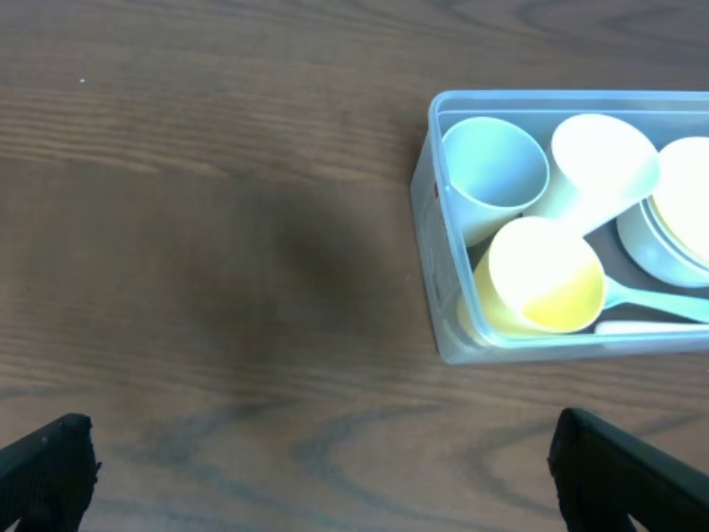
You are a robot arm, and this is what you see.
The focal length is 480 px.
Need to know the nearer one: the spot at (x=430, y=145) or the spot at (x=383, y=234).
A. the spot at (x=383, y=234)
B. the spot at (x=430, y=145)
=> B
Can you estimate how far the spot at (x=430, y=145) is from the spot at (x=383, y=234)?
A. 16.5 inches
B. 3.6 inches
C. 7.7 inches
=> B
Give the depth of the spot at (x=24, y=164) relative to the camera.
A. 22.1 inches
B. 9.9 inches
C. 14.8 inches
=> C
Measure the straight-line distance from the spot at (x=287, y=458) to the spot at (x=114, y=331).
A. 3.0 inches
B. 6.0 inches
C. 1.4 inches
=> B
Find the depth of the spot at (x=24, y=229).
A. 13.9 inches
B. 21.9 inches
C. 8.8 inches
=> A
What's the range from the camera to the spot at (x=446, y=175)?
A. 7.9 inches
B. 19.1 inches
C. 12.3 inches
=> C
For this image, determine the depth of the spot at (x=114, y=331).
A. 25.0 inches
B. 13.1 inches
C. 6.9 inches
D. 47.7 inches
=> B
i need the depth for the spot at (x=287, y=458)
A. 12.6 inches
B. 17.9 inches
=> A
